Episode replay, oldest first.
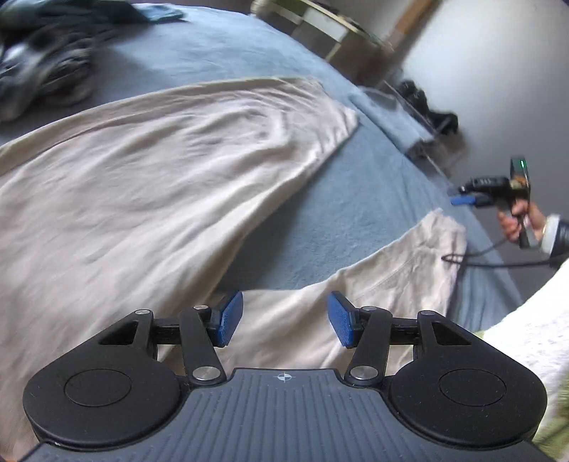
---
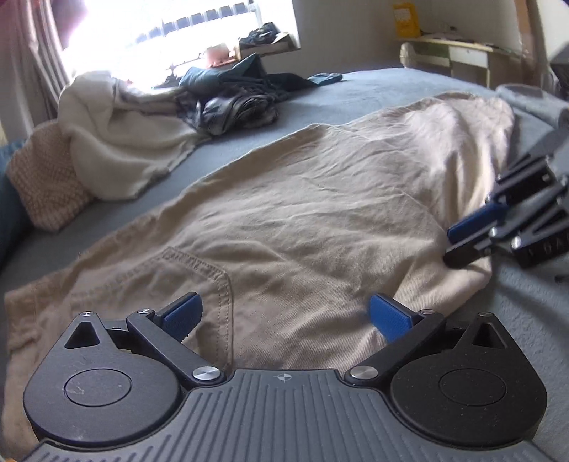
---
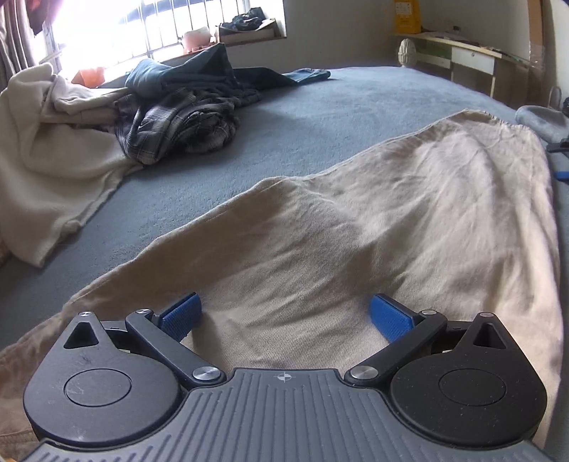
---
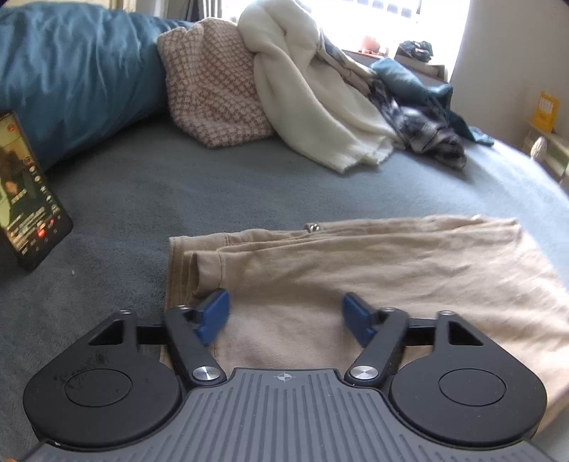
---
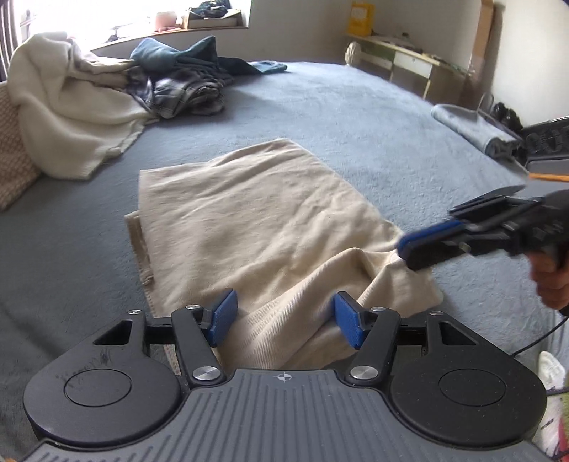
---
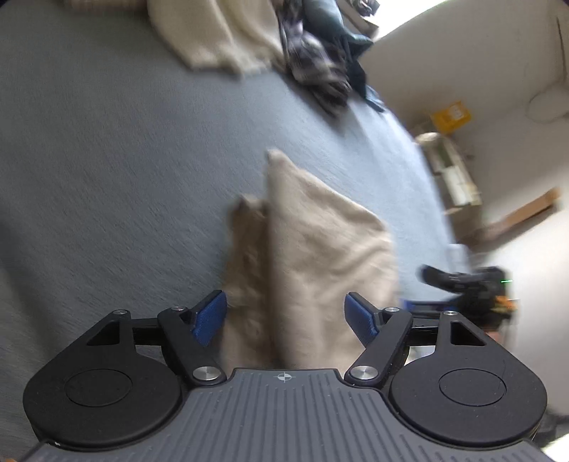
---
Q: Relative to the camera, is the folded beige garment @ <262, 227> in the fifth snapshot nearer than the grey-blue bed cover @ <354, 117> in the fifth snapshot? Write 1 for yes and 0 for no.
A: 1
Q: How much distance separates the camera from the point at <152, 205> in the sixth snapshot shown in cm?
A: 15.9 centimeters.
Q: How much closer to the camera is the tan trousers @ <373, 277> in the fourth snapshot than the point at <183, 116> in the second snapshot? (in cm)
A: 34.8 centimeters.
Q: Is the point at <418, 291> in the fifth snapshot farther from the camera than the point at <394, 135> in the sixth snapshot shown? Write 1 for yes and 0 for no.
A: 0
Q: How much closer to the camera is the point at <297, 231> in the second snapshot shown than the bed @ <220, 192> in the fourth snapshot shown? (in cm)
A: 6.3 centimeters.
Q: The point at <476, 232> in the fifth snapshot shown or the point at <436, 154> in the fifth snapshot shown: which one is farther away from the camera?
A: The point at <436, 154> in the fifth snapshot shown.
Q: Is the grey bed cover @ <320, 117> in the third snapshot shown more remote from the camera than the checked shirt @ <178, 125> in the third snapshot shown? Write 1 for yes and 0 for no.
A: 1
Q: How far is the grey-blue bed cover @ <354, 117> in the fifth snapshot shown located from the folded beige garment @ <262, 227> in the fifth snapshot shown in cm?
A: 43.5 centimeters.
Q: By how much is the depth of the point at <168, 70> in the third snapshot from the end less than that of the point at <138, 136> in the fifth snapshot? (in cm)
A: 5.7 centimeters.
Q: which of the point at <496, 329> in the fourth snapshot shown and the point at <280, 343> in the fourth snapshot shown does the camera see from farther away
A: The point at <496, 329> in the fourth snapshot shown.
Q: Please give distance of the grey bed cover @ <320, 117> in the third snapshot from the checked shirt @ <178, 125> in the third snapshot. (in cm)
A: 21.8 centimeters.
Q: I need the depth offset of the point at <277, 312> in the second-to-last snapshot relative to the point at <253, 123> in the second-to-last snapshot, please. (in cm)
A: -29.8 centimeters.
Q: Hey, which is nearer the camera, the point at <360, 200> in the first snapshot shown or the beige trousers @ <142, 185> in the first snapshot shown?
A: The beige trousers @ <142, 185> in the first snapshot shown.
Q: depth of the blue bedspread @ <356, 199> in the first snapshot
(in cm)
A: 37.0 centimeters.
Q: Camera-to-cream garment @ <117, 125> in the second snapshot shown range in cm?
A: 45.0 centimeters.
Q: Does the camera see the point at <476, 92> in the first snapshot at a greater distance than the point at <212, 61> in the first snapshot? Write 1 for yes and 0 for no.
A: 1
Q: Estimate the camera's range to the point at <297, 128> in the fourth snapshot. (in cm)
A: 35.2 centimeters.
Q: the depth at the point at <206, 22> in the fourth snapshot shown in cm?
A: 37.7 centimeters.
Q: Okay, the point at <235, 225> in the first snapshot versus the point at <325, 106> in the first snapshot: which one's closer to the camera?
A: The point at <235, 225> in the first snapshot.
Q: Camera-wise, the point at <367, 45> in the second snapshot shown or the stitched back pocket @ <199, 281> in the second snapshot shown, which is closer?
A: The stitched back pocket @ <199, 281> in the second snapshot shown.
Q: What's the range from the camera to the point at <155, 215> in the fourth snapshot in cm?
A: 23.2 centimeters.
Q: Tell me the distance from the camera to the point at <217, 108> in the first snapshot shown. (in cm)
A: 32.8 centimeters.
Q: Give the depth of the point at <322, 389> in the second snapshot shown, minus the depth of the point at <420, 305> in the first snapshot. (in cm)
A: -26.1 centimeters.
